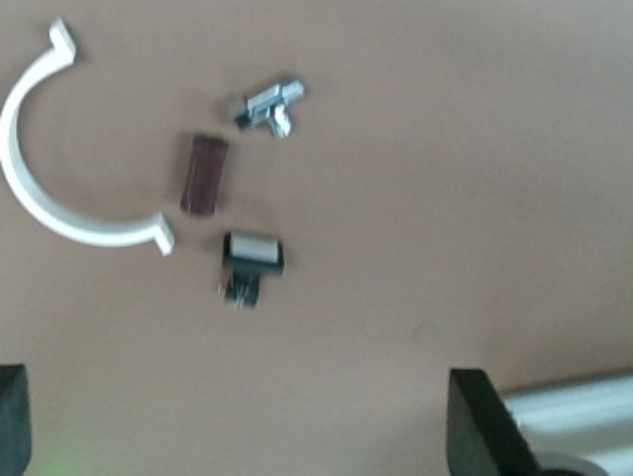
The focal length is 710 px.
TCP lateral offset to the white curved clip: Left: 167 millimeters
the white curved clip depth along approach from the jaw tips: 405 millimeters
